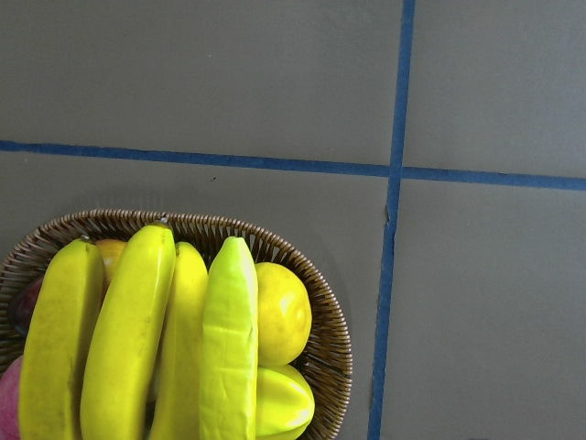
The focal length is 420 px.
Q: Say how far the bananas @ (137, 338) is from the round yellow fruit @ (281, 313). No need to be exact. Spell it out.
A: Ten centimetres
Q: Say how far the spot at pixel (65, 310) is from the spot at pixel (432, 202). No need to be exact. Spell it out.
A: Twenty-nine centimetres
Q: Say how far the spot at pixel (452, 218) is from the spot at pixel (220, 280). No need to be exact. Spell it out.
A: Twenty-one centimetres
